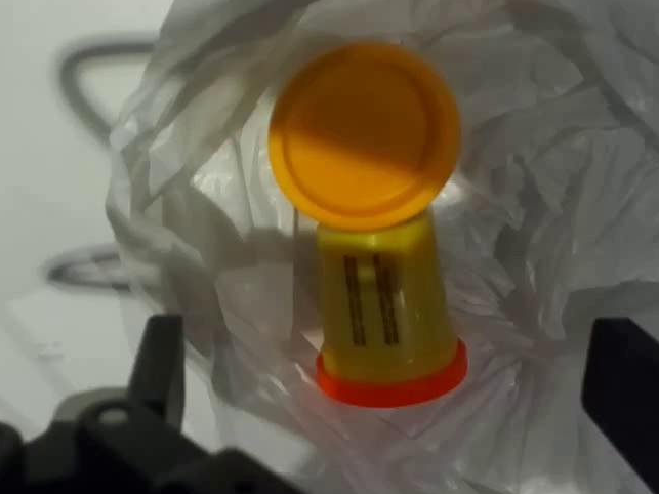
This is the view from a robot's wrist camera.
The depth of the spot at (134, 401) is 11.7 centimeters.
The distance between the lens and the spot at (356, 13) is 21.0 centimeters.
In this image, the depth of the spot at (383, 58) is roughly 19.4 centimeters.
